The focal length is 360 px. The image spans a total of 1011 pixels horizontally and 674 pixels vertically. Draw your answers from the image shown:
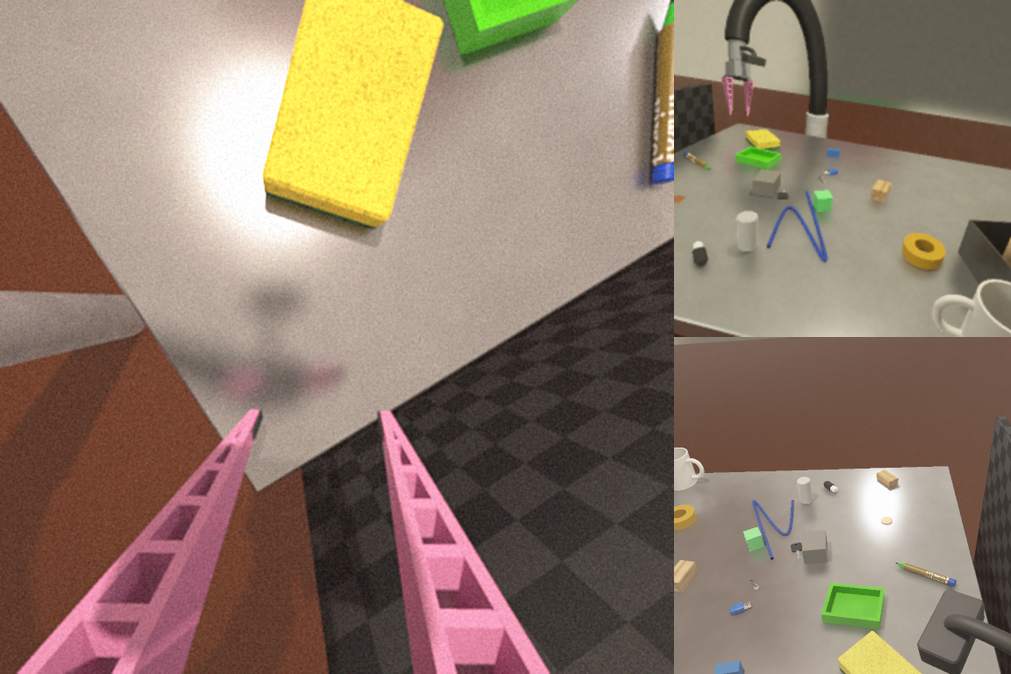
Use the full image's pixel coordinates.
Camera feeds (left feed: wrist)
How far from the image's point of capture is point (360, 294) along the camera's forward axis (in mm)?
213

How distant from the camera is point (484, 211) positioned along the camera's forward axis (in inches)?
8.66

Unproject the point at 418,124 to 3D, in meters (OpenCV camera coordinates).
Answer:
(0.047, -0.123, 0.208)

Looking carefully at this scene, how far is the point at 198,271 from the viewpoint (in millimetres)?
197

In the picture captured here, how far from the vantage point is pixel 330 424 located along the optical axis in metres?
0.22

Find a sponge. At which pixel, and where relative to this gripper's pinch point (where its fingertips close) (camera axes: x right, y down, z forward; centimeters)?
[350, 107], offset (1.5, -14.8, 0.9)

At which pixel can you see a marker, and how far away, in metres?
(665, 103), 0.223 metres

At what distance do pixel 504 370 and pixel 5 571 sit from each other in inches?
43.91

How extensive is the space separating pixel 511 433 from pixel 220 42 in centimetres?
33.4

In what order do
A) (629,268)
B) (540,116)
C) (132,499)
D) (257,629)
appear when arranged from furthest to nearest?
(257,629) → (132,499) → (629,268) → (540,116)

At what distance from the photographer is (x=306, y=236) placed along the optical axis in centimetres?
20.4

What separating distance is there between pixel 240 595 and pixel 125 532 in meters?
0.32

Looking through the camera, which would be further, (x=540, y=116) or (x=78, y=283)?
(x=78, y=283)

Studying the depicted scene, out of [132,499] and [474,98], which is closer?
[474,98]

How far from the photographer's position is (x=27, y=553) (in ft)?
2.63

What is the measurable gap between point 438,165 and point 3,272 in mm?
915

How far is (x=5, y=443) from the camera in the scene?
77.3 centimetres

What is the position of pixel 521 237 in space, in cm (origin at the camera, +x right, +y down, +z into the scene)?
(11.6, -6.2, 22.6)

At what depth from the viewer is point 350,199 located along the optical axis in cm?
18.0
